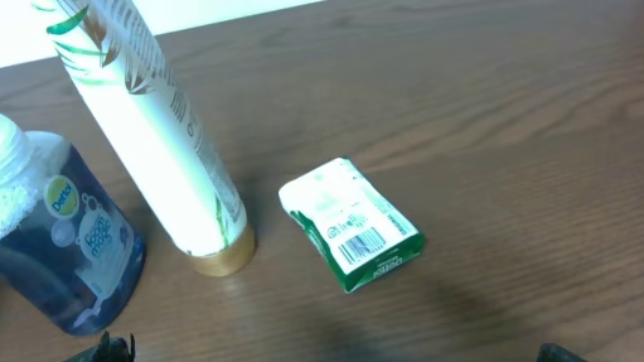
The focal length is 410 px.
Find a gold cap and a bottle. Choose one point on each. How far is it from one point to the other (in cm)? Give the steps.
Gold cap: pixel (221, 264), depth ~ 25.8 cm
Bottle: pixel (29, 220), depth ~ 19.8 cm
Difference across the image ~ 8.2 cm
Depth difference = 25.8 - 19.8 = 6.0 cm
Distance = sqrt(difference across the image**2 + depth difference**2) = sqrt(8.2**2 + 6.0**2) = 10.2 cm
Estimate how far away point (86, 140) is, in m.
0.398
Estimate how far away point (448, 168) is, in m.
0.305
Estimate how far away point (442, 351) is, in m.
0.216
